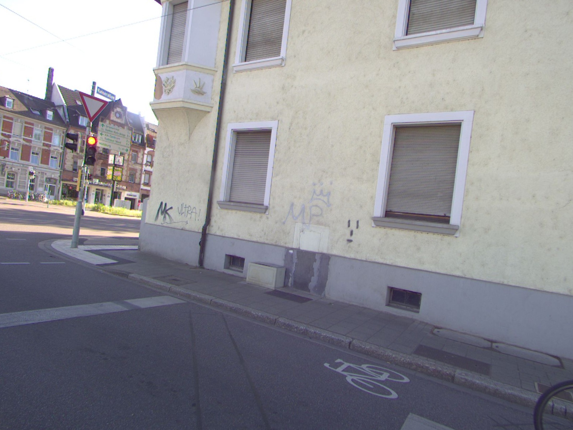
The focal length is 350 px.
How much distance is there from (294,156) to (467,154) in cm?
344

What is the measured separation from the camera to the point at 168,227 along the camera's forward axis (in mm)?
9878

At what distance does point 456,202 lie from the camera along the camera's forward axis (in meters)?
6.10

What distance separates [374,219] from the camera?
22.0 feet

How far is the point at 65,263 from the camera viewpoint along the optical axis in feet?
26.3

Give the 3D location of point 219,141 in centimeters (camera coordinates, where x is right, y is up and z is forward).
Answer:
(-171, 180, 909)

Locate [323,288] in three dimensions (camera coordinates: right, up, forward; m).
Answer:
(0.77, -1.46, 7.19)

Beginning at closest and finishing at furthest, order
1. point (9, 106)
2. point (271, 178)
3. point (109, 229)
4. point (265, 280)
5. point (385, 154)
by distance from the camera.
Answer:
point (385, 154), point (265, 280), point (271, 178), point (109, 229), point (9, 106)

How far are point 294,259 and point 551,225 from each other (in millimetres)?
4536

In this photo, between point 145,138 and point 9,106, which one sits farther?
point 145,138

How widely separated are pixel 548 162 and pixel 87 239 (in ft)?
43.0

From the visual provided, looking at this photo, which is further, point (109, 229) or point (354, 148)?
point (109, 229)

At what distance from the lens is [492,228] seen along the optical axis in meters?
5.80

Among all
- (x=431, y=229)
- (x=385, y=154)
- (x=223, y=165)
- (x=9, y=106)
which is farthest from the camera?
(x=9, y=106)

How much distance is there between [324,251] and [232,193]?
2.95 meters

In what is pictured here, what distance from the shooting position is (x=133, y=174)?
6551 centimetres

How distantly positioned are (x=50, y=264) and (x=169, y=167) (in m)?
3.77

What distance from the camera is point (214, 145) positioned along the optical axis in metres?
9.15

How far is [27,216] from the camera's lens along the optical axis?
19.0m

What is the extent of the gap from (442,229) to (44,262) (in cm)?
822

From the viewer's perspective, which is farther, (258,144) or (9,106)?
(9,106)

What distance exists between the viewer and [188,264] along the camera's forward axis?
30.3 ft

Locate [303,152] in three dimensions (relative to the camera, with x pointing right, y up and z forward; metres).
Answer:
(0.38, 1.32, 7.77)
